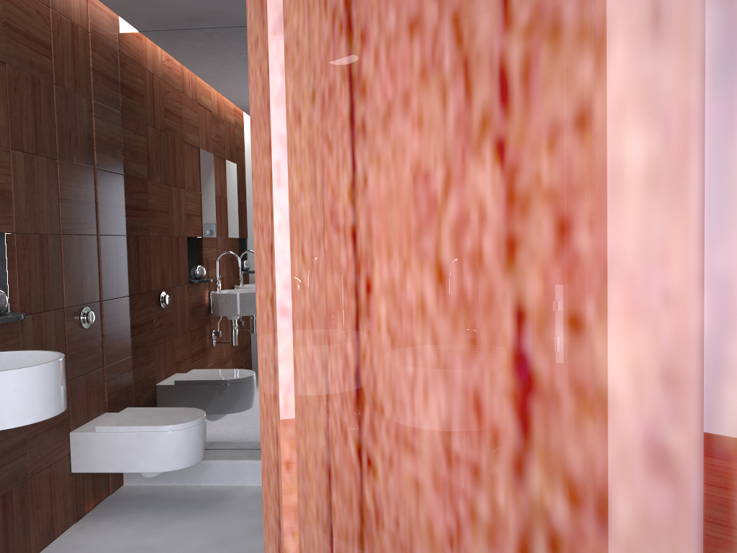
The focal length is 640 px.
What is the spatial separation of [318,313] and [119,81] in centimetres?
331

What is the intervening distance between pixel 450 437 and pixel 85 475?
307 cm

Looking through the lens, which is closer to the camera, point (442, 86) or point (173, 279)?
point (442, 86)

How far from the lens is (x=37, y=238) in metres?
2.57

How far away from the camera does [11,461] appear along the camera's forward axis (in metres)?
2.38

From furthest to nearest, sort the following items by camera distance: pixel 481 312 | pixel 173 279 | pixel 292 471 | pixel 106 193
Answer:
pixel 173 279
pixel 106 193
pixel 292 471
pixel 481 312

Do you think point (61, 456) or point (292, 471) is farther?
point (61, 456)

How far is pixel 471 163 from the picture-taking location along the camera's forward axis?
0.75ft

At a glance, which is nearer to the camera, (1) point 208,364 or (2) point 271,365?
(2) point 271,365

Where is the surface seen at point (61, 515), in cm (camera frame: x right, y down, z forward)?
(-130, 101, 270)

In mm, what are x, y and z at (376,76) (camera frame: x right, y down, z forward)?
(4, -96, 308)

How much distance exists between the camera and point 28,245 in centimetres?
251

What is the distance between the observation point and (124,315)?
3.31 metres

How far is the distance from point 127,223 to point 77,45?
0.89 meters

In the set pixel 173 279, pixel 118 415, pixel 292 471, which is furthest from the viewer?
pixel 173 279

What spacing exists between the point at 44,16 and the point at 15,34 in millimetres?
252

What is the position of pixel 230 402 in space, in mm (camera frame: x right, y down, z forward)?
(-726, 665, 3361)

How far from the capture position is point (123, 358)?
10.8 feet

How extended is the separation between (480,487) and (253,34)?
45 centimetres

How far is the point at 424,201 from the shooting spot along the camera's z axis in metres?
0.26

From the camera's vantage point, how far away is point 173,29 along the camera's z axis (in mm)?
3278

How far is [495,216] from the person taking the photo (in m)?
0.21

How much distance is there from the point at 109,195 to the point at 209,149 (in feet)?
1.79
